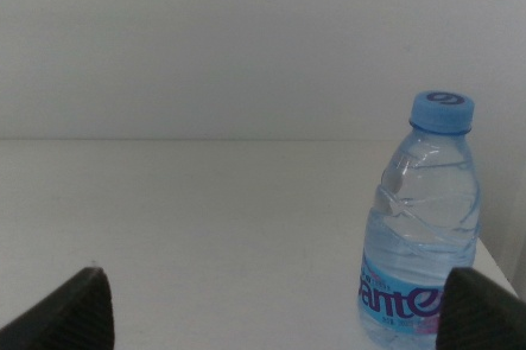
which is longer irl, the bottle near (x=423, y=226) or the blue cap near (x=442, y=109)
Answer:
the bottle
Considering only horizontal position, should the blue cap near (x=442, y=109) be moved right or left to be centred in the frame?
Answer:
left
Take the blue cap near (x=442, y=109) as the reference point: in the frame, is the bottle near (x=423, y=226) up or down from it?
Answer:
down
